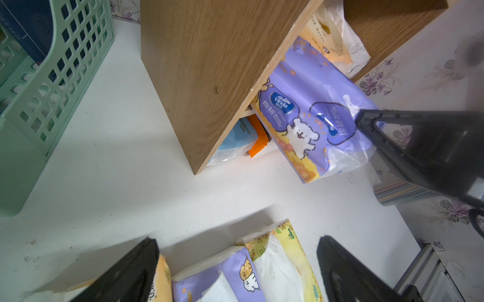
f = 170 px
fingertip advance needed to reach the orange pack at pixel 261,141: 21.7 cm
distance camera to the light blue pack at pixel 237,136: 29.8 cm
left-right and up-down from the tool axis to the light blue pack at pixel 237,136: left: 0.3 cm, then down: 2.7 cm
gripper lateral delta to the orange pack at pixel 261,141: right: 4.0 cm
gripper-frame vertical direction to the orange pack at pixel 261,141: down
